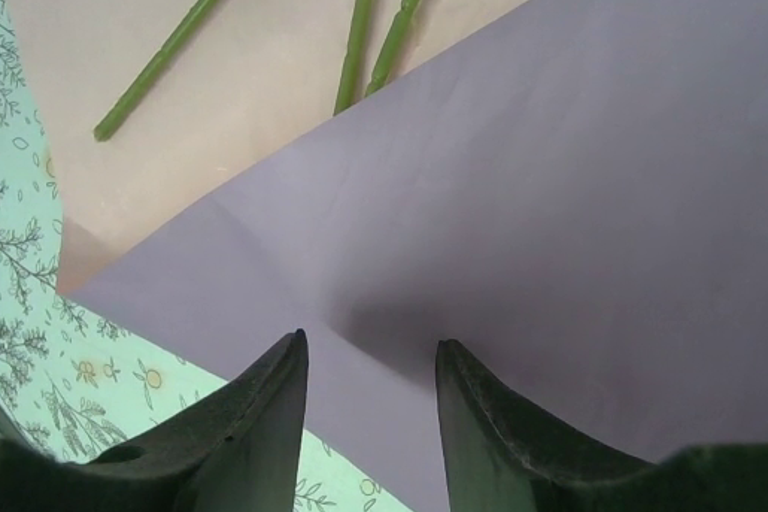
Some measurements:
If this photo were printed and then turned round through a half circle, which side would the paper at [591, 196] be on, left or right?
Left.
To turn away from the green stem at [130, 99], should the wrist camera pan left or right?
Right.
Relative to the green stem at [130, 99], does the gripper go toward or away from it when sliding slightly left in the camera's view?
Toward.
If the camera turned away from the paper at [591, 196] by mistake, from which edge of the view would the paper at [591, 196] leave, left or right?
Right.
